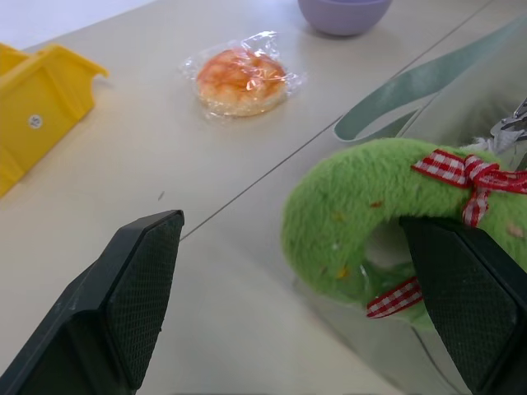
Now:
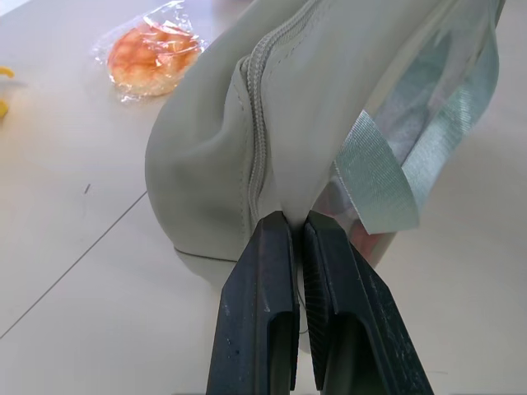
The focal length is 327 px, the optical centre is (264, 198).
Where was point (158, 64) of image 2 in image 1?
[248, 88]
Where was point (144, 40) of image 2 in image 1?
[239, 63]
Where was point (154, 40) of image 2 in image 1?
[248, 64]
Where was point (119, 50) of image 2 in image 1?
[212, 68]
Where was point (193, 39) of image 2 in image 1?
[282, 69]
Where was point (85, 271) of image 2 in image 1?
hidden
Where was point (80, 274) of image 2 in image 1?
hidden
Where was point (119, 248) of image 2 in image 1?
[190, 261]
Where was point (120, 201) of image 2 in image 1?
[195, 213]
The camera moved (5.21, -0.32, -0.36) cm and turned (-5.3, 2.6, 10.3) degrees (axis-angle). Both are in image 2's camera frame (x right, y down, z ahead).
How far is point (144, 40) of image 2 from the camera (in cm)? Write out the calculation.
Same point in image 1: (239, 63)
Lens distortion: small
Without the rotation = (239, 63) rotated by (5.3, -2.6, -10.3) degrees = (195, 34)
Shift in x = 195 - 144 = 51 px
Pixels from centre = 195 - 264 = -69 px
Depth = (focal length * move right - pixels from centre * move ahead) / shift = (327 * 5.21 - (-69) * (-0.36)) / 51 = (1703.67 - 24.84) / 51 = 1678.83 / 51 = 32.9 cm
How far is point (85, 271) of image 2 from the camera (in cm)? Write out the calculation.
Same point in image 1: hidden, so can't triangulate
Depth by eye ≈ 23.9 cm
